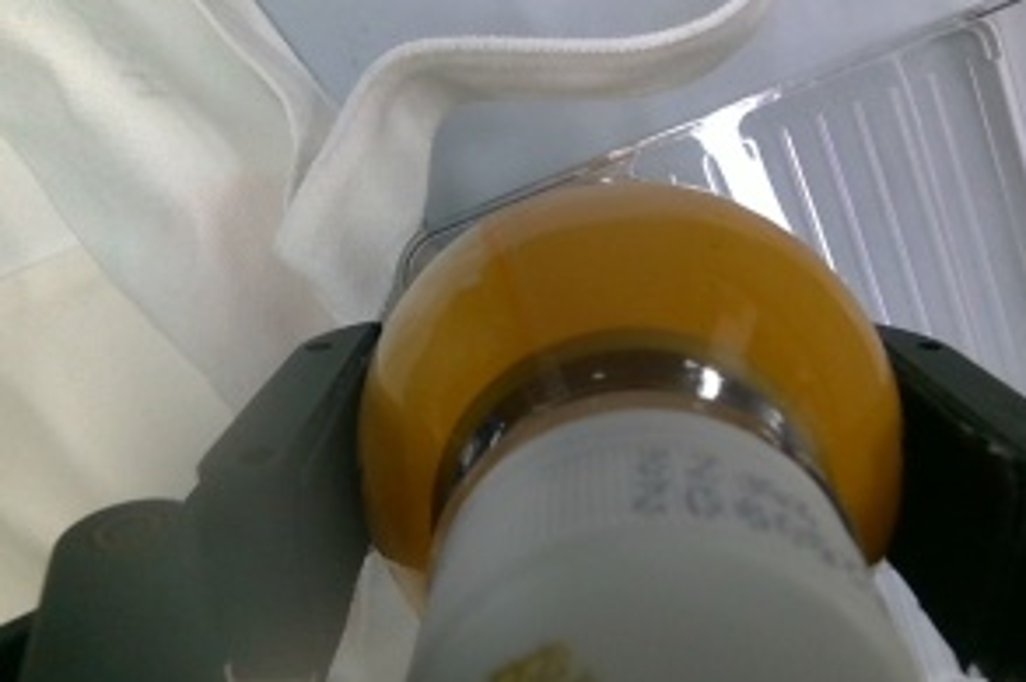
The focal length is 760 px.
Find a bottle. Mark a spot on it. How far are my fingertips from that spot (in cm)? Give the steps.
Where the fingertips would meet: at (605, 372), depth ≈ 11.2 cm
Bottle: at (632, 428), depth ≈ 6.3 cm
Ahead = object depth - fingertip depth = 6.3 - 11.2 = -4.9 cm
Right of the fingertips ≈ -0.2 cm
Down from the fingertips ≈ 0.2 cm
Distance = sqrt(ahead^2 + right^2 + down^2) = sqrt((-4.9)^2 + (-0.2)^2 + 0.2^2) = 4.9 cm
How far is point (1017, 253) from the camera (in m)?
0.213
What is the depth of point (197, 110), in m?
0.160
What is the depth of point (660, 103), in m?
0.208
